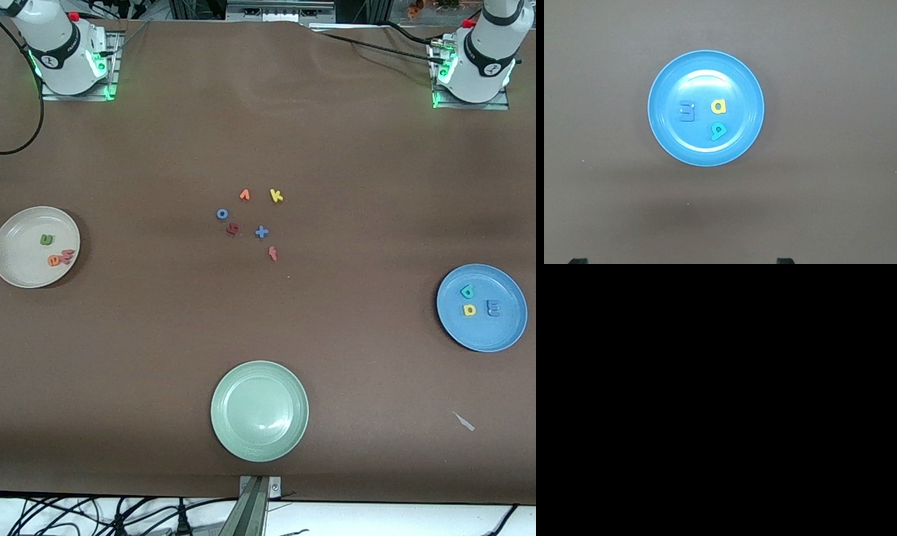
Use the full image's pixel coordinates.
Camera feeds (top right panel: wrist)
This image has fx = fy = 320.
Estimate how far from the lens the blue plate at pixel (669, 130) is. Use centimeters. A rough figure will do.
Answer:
Approx. 56 centimetres.
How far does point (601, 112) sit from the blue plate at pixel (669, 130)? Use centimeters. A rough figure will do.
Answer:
Approx. 13 centimetres.
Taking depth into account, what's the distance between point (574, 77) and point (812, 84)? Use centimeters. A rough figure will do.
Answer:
Approx. 42 centimetres.
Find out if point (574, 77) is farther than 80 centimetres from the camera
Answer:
No.
